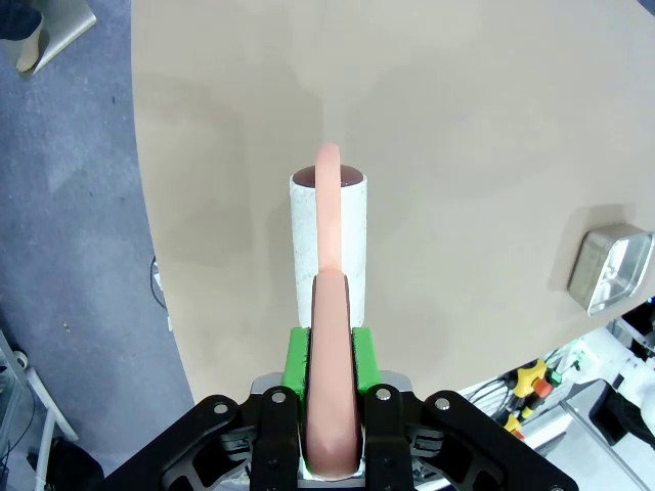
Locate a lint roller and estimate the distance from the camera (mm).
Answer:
(330, 240), 174 mm

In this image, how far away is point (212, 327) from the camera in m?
0.318

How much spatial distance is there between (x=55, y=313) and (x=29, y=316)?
0.128 m

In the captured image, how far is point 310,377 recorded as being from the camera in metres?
0.119

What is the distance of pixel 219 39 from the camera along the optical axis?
220mm

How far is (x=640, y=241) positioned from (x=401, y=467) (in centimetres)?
65.5

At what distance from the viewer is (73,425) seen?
130.6cm

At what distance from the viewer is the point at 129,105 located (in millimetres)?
903

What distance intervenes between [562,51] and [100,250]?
1263 mm

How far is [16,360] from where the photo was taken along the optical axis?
1042 millimetres

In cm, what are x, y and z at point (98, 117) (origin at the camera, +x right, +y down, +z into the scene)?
(-65.8, -38.8, 88.8)

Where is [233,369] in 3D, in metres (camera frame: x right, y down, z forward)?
(-0.091, 0.117, 0.346)

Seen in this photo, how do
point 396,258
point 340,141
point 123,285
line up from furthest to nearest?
point 123,285, point 396,258, point 340,141

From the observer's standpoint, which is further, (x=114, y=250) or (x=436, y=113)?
(x=114, y=250)

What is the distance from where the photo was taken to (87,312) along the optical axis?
1129 mm

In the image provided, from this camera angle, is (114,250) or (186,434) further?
(114,250)

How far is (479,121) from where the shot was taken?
309 millimetres

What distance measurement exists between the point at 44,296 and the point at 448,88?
53.99 inches
